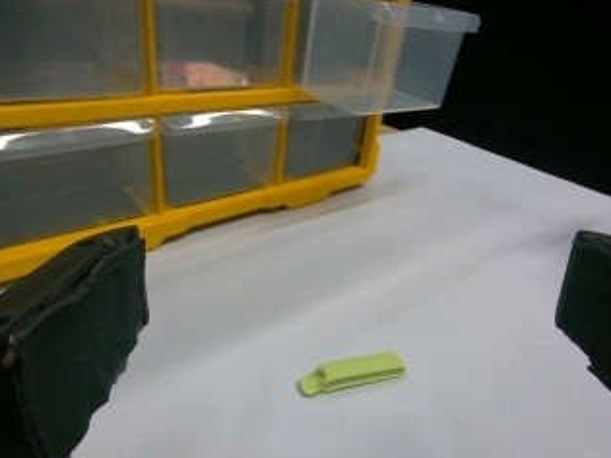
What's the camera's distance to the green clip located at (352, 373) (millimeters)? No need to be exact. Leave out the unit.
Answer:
241
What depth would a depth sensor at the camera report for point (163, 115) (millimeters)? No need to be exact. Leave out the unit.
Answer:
305
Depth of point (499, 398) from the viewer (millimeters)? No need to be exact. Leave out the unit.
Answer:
253
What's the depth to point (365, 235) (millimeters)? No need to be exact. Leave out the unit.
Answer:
401
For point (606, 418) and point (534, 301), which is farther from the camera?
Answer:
point (534, 301)
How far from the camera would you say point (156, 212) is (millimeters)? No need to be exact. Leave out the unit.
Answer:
340
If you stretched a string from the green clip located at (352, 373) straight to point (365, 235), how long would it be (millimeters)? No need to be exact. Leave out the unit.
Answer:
180
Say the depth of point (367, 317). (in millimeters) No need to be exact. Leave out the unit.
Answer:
301
